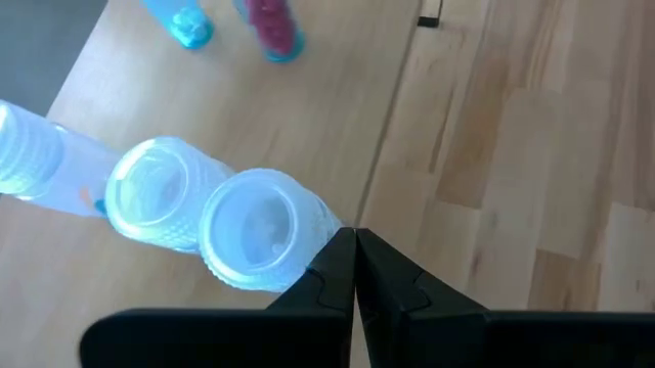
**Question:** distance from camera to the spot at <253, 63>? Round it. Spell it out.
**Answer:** Seventeen centimetres

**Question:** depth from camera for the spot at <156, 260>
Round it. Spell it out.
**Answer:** Fifteen centimetres

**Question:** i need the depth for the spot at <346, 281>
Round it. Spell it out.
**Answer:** Seven centimetres

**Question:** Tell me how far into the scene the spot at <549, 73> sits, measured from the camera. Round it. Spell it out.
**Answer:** Twenty-nine centimetres

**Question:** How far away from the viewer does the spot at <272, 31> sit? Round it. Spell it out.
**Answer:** Fifteen centimetres

